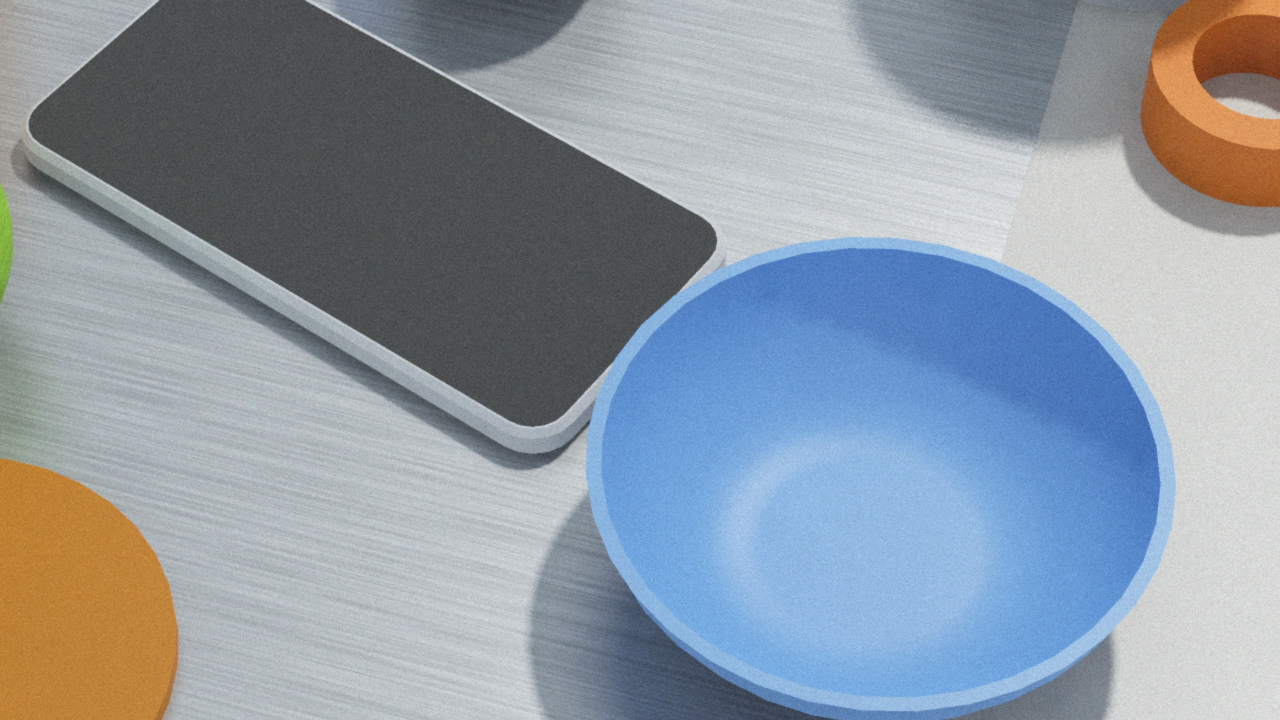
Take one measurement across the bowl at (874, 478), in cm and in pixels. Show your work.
True size: about 11.4 cm
Opposite edges: (586, 478), (1174, 478)
Apparent size = 1174 - 586 = 588 px
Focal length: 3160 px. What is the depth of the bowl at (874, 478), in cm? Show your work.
Depth = focal length * true size / apparent size = 3160 * 11.4 / 588 = 61.3 cm
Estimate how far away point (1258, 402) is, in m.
0.666
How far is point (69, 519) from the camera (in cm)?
64.0
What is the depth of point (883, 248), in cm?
64.6
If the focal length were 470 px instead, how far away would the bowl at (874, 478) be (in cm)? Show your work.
Depth = focal length * true size / apparent size = 470 * 11.4 / 588 = 9.1 cm
